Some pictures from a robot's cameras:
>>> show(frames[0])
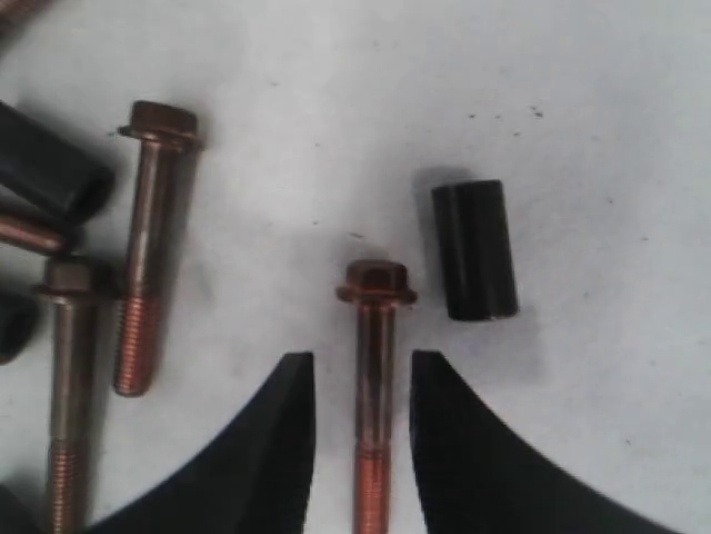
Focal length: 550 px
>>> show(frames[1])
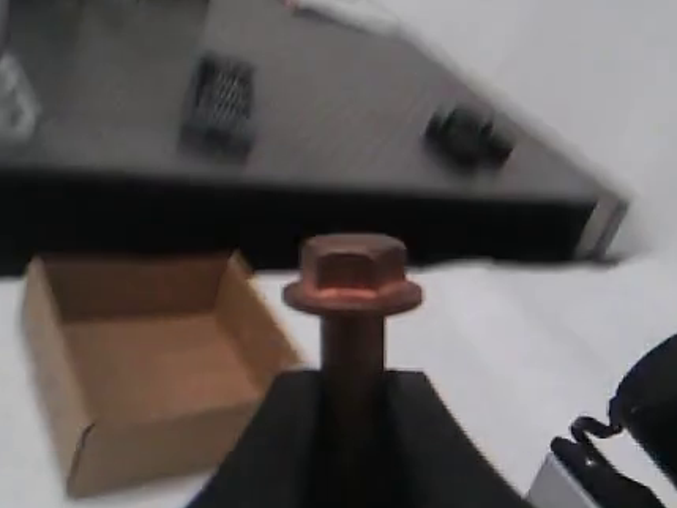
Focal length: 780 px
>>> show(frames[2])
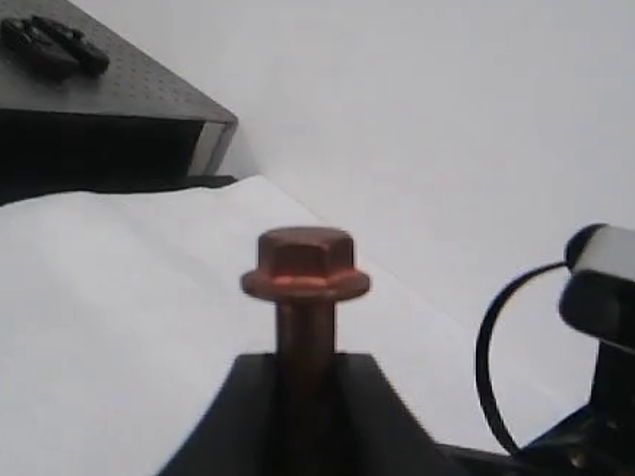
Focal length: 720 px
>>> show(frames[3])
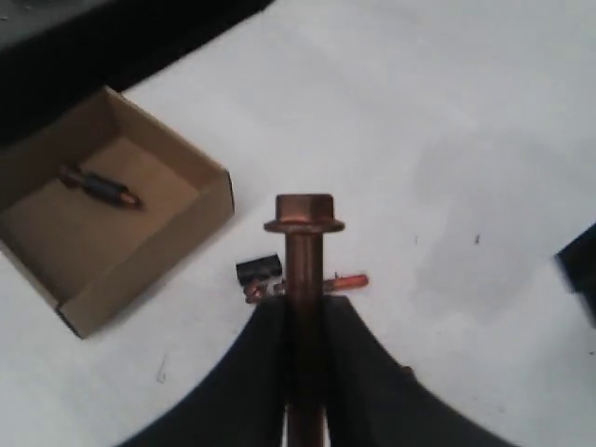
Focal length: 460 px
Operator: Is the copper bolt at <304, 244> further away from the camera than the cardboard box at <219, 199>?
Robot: no
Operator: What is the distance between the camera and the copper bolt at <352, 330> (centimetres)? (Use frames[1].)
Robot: 10.6 cm
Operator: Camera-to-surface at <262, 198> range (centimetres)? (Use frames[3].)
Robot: 35.3 cm
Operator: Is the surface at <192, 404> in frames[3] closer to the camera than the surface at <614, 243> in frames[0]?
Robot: yes
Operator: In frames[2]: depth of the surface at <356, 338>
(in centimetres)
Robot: 63.7 cm
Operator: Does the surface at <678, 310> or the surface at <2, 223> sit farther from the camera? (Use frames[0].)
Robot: the surface at <678, 310>
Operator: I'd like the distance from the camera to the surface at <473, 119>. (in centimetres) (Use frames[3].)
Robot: 38.6 cm
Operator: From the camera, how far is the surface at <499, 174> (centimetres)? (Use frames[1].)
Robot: 88.6 cm
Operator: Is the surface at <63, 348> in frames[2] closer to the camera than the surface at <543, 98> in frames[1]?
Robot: yes
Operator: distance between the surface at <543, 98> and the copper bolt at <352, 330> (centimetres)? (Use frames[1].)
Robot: 104.4 cm
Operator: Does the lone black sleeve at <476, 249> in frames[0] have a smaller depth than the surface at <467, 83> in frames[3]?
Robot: yes
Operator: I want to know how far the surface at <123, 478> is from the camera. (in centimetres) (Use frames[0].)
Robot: 14.8 cm
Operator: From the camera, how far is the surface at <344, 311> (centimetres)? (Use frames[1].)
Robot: 10.4 cm
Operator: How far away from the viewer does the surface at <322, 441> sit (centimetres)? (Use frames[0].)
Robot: 15.1 cm
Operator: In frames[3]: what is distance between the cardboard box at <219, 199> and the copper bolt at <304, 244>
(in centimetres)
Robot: 21.8 cm
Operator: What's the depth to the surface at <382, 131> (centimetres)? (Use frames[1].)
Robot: 87.3 cm
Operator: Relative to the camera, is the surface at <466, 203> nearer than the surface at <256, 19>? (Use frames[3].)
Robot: yes
